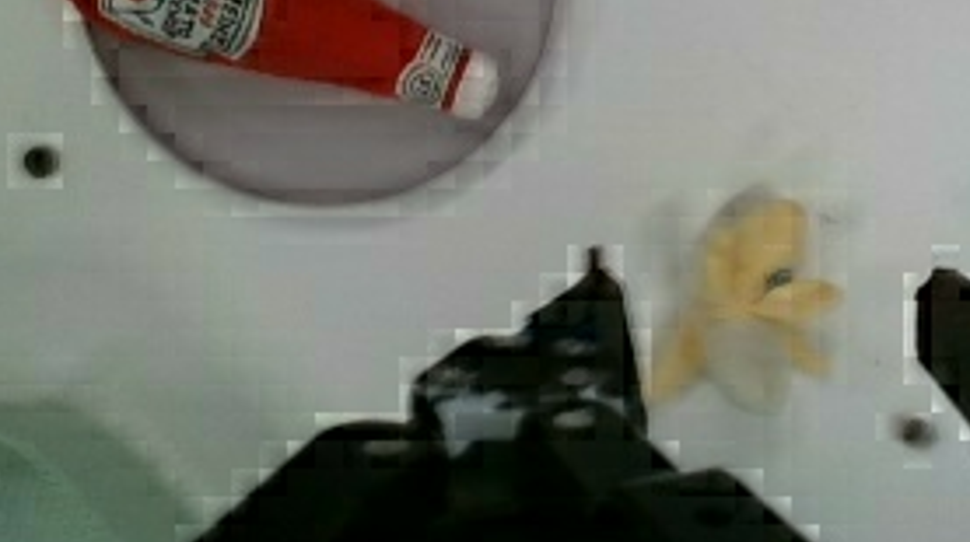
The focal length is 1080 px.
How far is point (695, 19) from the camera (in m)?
0.562
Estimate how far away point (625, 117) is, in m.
0.560
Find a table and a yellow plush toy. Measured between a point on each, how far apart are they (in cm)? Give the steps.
Table: at (863, 82), depth ≈ 56.8 cm
Yellow plush toy: at (751, 298), depth ≈ 56.4 cm
Offset in the image plane ≈ 12.8 cm
Depth offset = 56.8 - 56.4 = 0.4 cm
Distance = √(offset in the image plane² + depth offset²) = √(12.8² + 0.4²) = 12.8 cm
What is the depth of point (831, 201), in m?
0.567
